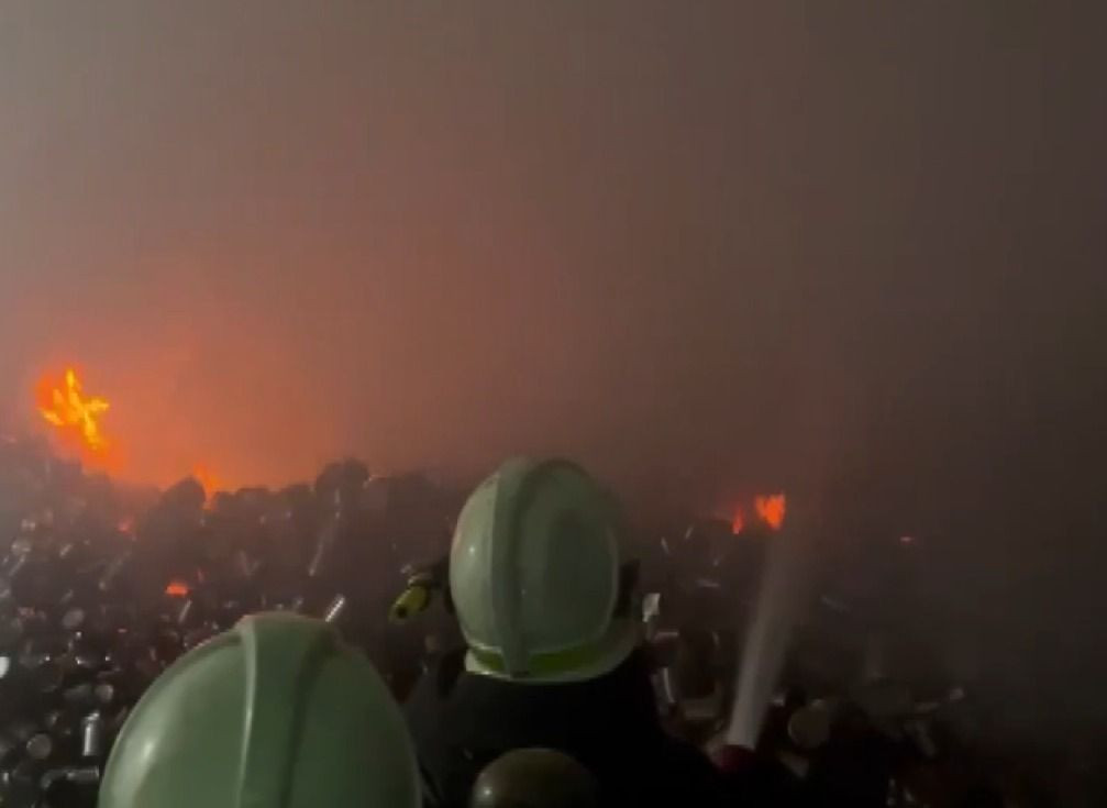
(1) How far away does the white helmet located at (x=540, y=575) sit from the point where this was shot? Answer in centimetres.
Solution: 259.3 centimetres
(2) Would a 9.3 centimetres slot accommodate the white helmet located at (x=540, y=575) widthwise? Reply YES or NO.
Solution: NO
